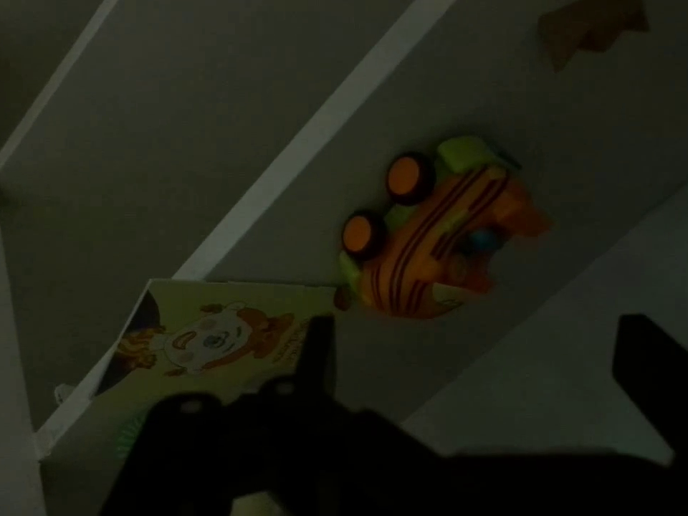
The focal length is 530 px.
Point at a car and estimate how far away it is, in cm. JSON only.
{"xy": [420, 248], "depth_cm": 28.1}
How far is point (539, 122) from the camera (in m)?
0.32
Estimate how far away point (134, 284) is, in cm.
63.3
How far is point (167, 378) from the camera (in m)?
0.32
